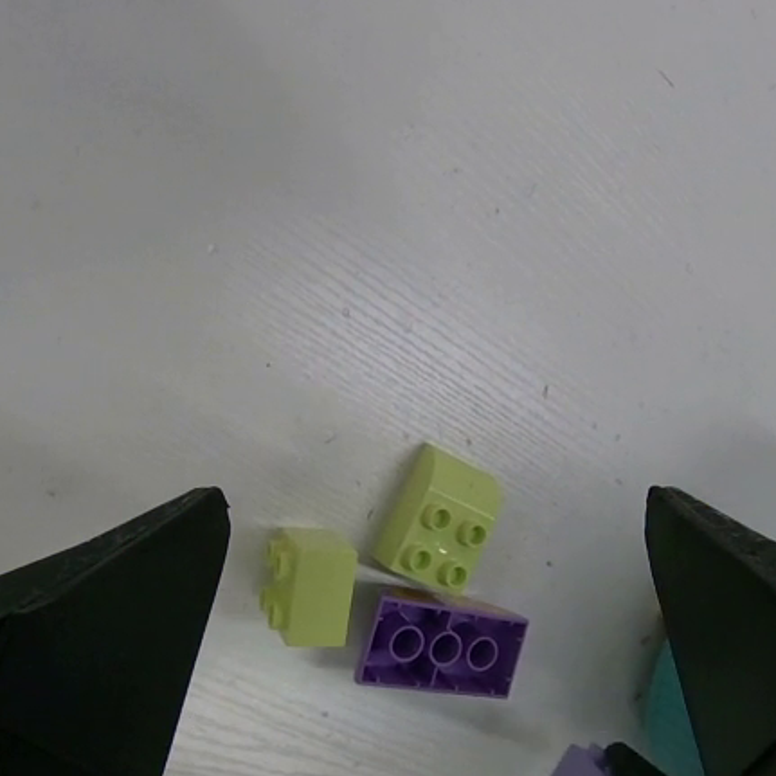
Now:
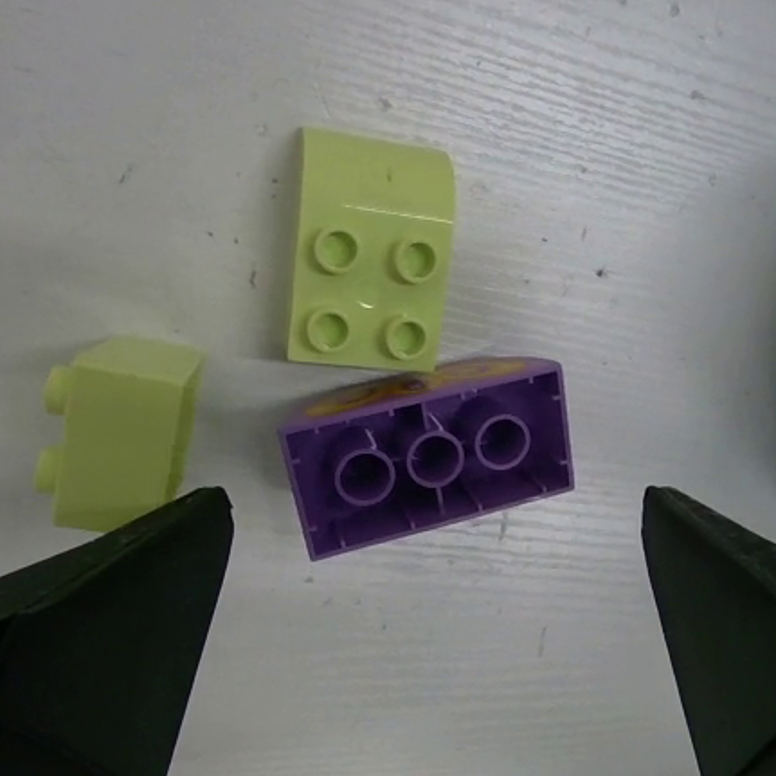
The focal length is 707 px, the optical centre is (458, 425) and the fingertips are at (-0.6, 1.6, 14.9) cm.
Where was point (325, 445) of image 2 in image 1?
[395, 616]
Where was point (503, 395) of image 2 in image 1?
[491, 625]
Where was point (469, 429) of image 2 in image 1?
[467, 638]
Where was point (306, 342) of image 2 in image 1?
[404, 562]
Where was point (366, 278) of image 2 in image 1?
[446, 536]
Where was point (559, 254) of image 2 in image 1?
[530, 548]
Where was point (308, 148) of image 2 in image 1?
[437, 459]
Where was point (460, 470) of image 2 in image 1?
[454, 661]
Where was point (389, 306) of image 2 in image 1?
[452, 555]
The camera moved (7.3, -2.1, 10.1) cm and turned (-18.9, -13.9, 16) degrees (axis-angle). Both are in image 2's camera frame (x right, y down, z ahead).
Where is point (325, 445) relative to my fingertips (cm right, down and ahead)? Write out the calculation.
Match in image 1: (395, 616)
Lens distortion: small
Corrected for the turn = (395, 616) rotated by (18.9, 13.9, -16) degrees = (588, 367)
Shift in x = 588 − 325 = 263 px
Pixels from centre = 588 − 458 = 130 px
Depth = (focal length × move right − pixels from centre × move ahead) / shift = (707 × 7.3 − 130 × 10.1) / 263 = (5161.1 − 1313) / 263 = 3848.1 / 263 = 14.6 cm
Right of the camera = (x − centre x) × depth / focal length = (325 − 458) × 14.6 / 707 = -2.7 cm
Down from the camera = (y − centre y) × depth / focal length = (445 − 425) × 14.6 / 707 = 0.4 cm
From the fingertips = (right, down, depth) − fingertips = (-2.7, 0.4, 14.6) − (-0.6, 1.6, 14.9) = (-2.1, -1.2, -0.3) cm
Between the fingers? maybe
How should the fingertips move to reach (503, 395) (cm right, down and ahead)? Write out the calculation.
Match in image 1: (491, 625)
Lens distortion: small
Corrected for the turn = (491, 625) rotated by (18.9, 13.9, -16) degrees = (686, 351)
Shift in x = 686 − 503 = 183 px
Pixels from centre = 686 − 458 = 228 px
Depth = (focal length × move right − pixels from centre × move ahead) / shift = (707 × 7.3 − 228 × 10.1) / 183 = (5161.1 − 2302.8) / 183 = 2858.3 / 183 = 15.6 cm
Right of the camera = (x − centre x) × depth / focal length = (503 − 458) × 15.6 / 707 = 1.0 cm
Down from the camera = (y − centre y) × depth / focal length = (395 − 425) × 15.6 / 707 = -0.7 cm
From the fingertips = (right, down, depth) − fingertips = (1.0, -0.7, 15.6) − (-0.6, 1.6, 14.9) = (1.6, -2.3, 0.7) cm
Between the fingers? no
